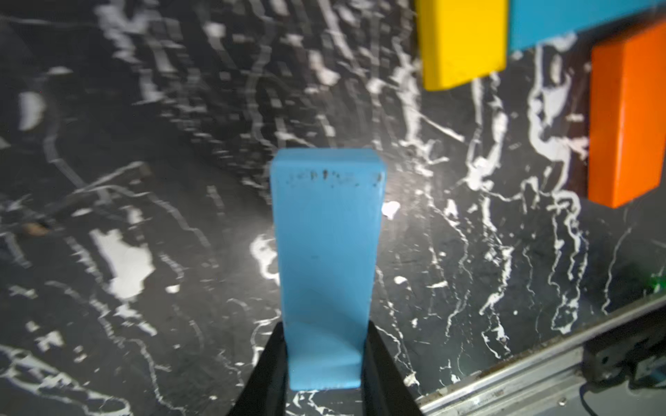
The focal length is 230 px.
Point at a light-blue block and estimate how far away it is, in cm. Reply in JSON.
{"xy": [327, 184], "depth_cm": 5.6}
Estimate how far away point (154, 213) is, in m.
0.115
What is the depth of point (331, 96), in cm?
10.8
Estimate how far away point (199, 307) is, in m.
0.140
